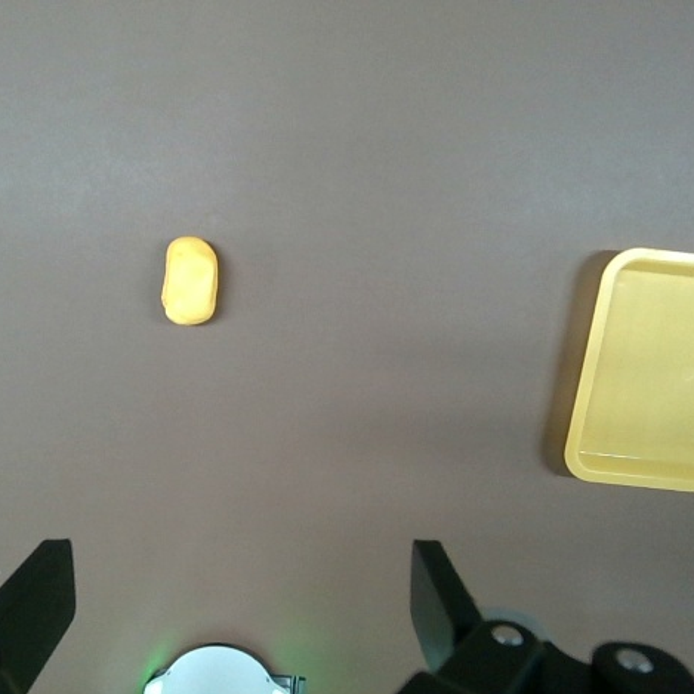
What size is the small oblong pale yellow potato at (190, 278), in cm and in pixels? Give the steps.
Real span ≈ 9.2 cm
Opposite edges: (186, 325), (194, 238)
Apparent span = √((194 − 186)² + (325 − 238)²) = 87 px
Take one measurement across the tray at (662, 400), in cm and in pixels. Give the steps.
Real span ≈ 26.2 cm
Opposite edges: (655, 487), (679, 253)
Apparent span = √((679 − 655)² + (487 − 253)²) = 235 px
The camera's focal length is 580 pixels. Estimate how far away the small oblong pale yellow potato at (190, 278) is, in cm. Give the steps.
Depth = focal length × real span / apparent span = 580 × 9.2 / 87 = 61.3 cm
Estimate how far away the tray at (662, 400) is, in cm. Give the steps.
Depth = focal length × real span / apparent span = 580 × 26.2 / 235 = 64.7 cm
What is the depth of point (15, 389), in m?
0.674
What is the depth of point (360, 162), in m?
0.615
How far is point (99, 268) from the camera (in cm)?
64.5
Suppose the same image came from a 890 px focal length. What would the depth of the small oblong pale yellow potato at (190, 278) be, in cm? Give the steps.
Depth = focal length × real span / apparent span = 890 × 9.2 / 87 = 94.1 cm
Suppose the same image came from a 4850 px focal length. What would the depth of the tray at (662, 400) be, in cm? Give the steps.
Depth = focal length × real span / apparent span = 4850 × 26.2 / 235 = 540.7 cm
